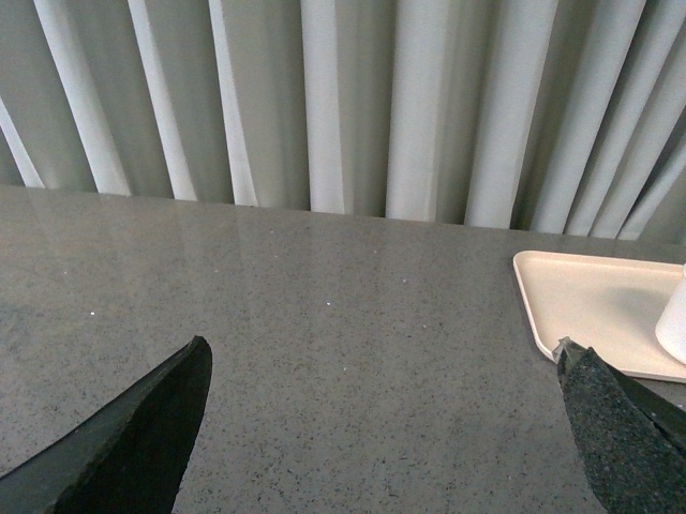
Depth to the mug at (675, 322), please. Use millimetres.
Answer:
405 mm
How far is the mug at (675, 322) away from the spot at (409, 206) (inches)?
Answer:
15.3 in
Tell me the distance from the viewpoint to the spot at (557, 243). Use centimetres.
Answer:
64.9 cm
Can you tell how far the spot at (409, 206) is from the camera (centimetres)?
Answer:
69.7 cm
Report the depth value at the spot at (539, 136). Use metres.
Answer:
0.619 m
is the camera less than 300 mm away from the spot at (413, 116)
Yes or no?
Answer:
No
